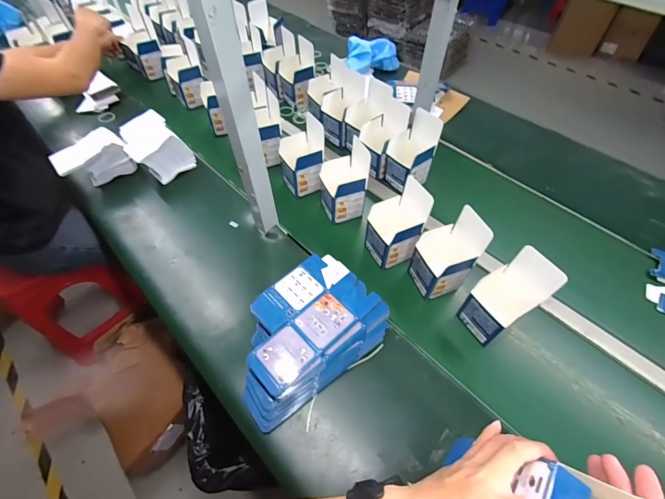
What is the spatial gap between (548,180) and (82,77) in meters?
1.219

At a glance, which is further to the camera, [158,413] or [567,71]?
[567,71]

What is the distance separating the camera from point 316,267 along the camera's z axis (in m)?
0.626

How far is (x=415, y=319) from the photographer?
0.711m

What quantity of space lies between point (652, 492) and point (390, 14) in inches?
93.91

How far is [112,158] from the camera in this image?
800mm

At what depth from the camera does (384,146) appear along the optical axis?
78.6 cm

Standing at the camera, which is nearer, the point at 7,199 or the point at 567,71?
the point at 7,199

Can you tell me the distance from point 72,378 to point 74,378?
10 mm

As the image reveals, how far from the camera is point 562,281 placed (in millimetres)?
506

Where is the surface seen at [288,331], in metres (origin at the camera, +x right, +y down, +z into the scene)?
(-0.073, 0.137, 0.556)

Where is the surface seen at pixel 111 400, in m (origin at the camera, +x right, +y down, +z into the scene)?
(-0.746, 0.512, 1.117)

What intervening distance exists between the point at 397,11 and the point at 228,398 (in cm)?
226.1

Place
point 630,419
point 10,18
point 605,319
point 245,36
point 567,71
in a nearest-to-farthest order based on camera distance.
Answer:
point 630,419 → point 605,319 → point 245,36 → point 10,18 → point 567,71

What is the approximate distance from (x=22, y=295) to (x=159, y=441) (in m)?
0.588

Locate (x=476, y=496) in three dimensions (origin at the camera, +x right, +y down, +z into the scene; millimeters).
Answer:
(113, 194, 259)

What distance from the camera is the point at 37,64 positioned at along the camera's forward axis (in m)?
0.717

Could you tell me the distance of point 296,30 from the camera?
1.314 meters

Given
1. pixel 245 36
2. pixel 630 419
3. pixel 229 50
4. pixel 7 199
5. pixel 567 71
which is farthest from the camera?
pixel 567 71

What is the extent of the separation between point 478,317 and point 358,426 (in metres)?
0.285

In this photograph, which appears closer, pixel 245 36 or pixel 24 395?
pixel 245 36

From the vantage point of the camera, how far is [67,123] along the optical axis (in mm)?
953

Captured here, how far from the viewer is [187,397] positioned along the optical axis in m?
0.747
